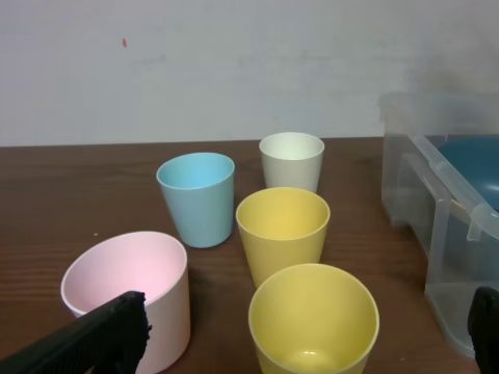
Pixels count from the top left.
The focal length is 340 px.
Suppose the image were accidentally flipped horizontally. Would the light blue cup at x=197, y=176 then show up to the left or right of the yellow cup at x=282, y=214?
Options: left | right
right
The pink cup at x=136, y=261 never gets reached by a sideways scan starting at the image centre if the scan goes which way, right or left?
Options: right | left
right
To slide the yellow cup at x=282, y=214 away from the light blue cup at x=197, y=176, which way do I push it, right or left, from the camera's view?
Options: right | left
right
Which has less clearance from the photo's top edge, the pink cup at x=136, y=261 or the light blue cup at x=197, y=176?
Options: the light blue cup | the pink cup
the light blue cup
